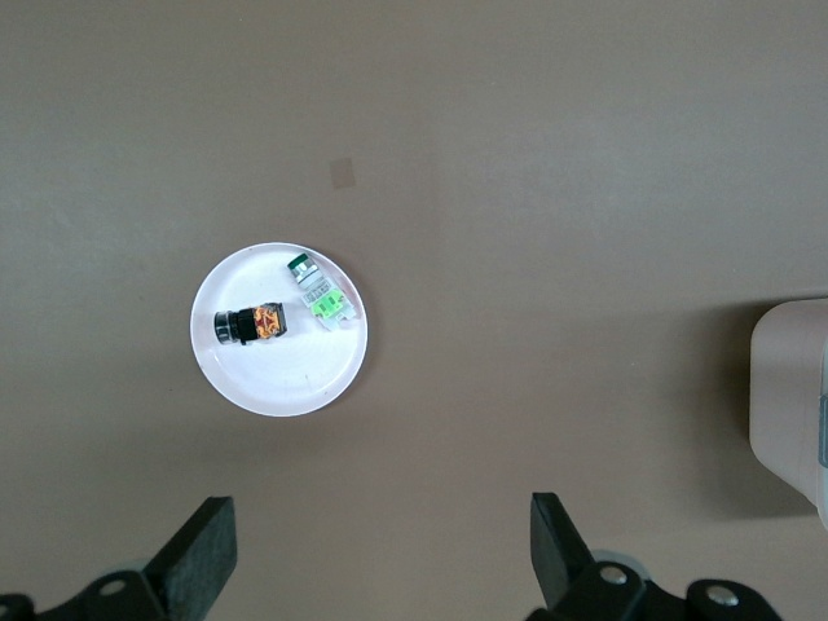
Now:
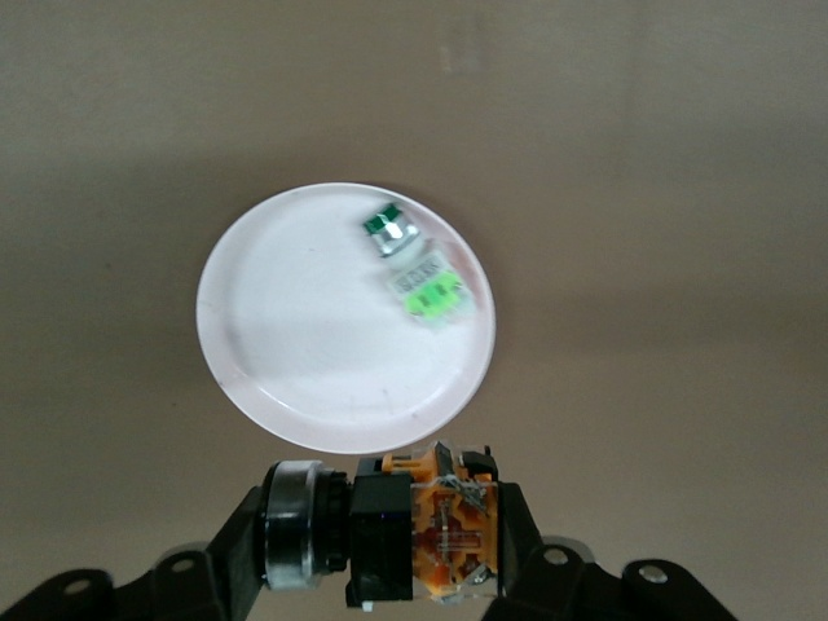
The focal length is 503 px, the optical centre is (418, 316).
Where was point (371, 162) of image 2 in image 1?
[294, 234]
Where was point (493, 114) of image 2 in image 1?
[360, 206]
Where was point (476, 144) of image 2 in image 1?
[352, 222]
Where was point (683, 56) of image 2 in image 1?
[459, 174]
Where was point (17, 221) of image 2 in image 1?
[94, 272]
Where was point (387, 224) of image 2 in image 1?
[300, 264]
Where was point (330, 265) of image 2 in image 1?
[271, 293]
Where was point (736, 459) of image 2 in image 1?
[551, 425]
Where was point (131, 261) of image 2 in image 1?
[155, 294]
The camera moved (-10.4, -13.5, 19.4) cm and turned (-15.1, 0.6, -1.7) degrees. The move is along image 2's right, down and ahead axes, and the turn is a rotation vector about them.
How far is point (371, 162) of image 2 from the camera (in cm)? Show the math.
Match in image 1: (294, 234)
Lens distortion: small
With the camera's turn undone = (294, 234) rotated by (15.1, -0.6, 1.7) degrees = (282, 84)
Parallax in x = 282 - 371 = -89 px
Pixels from centre = 282 - 418 = -136 px
Depth = (focal length * move right - pixels from centre * move ahead) / parallax = (503 * (-10.4) - (-136) * 19.4) / (-89) = (-5231.2 - (-2638.4)) / (-89) = -2592.8 / (-89) = 29.1 cm
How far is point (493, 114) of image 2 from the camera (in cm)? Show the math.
Match in image 1: (360, 206)
Lens distortion: small
With the camera's turn undone = (360, 206) rotated by (15.1, -0.6, 1.7) degrees = (354, 53)
Parallax in x = 354 - 493 = -139 px
Pixels from centre = 354 - 418 = -64 px
Depth = (focal length * move right - pixels from centre * move ahead) / parallax = (503 * (-10.4) - (-64) * 19.4) / (-139) = (-5231.2 - (-1241.6)) / (-139) = -3989.6 / (-139) = 28.7 cm
